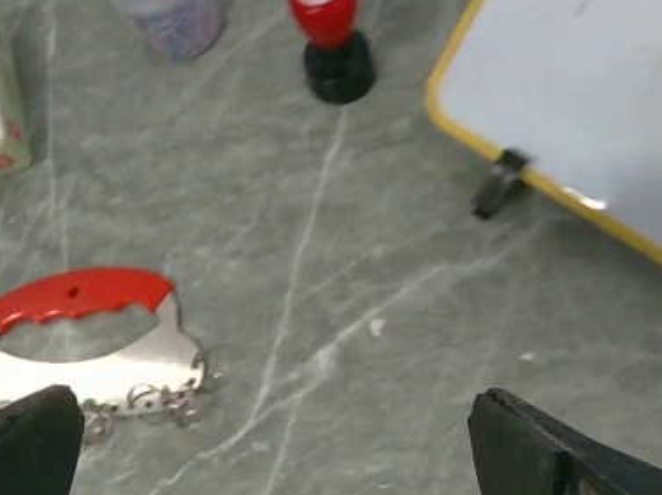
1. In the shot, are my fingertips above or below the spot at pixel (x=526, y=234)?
Below.
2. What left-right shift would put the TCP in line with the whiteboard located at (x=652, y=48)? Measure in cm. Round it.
Right 16 centimeters.
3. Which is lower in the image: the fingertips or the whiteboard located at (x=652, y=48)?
The fingertips.
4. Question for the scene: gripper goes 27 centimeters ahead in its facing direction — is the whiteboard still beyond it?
No.
